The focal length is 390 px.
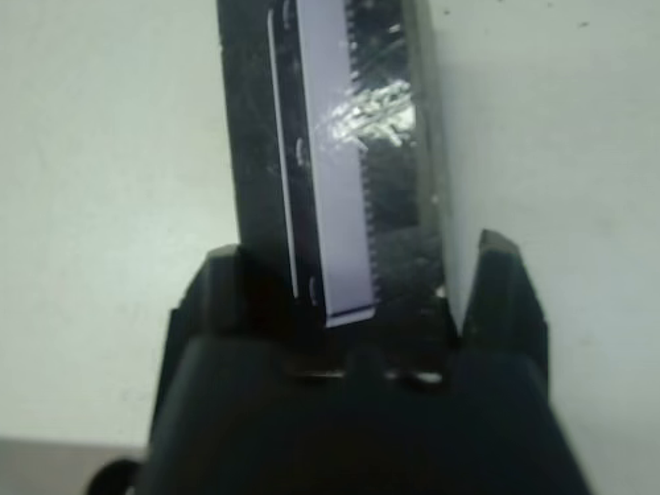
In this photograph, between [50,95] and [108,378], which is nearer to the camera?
[108,378]

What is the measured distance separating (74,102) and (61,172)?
0.031 m

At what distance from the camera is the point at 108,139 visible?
15.9 centimetres

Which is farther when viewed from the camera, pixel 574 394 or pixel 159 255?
pixel 159 255

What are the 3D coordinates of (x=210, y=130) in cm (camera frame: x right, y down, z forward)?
(-4.6, -4.5, 15.4)

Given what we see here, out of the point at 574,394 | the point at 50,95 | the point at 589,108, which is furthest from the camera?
the point at 50,95

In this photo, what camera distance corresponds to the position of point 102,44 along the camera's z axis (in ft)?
0.562

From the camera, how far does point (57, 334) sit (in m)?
0.140

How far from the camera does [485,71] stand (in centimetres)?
14.7

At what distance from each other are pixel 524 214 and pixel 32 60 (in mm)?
211

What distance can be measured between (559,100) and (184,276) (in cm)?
14.7

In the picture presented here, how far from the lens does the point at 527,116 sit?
5.53 inches

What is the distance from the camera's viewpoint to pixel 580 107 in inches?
5.48

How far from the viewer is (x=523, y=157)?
137 millimetres

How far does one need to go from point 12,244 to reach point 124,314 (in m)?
0.057

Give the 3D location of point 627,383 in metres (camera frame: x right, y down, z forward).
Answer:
(0.091, 0.042, 0.115)

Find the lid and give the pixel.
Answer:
(333,143)

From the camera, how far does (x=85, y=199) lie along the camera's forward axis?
15.3 centimetres
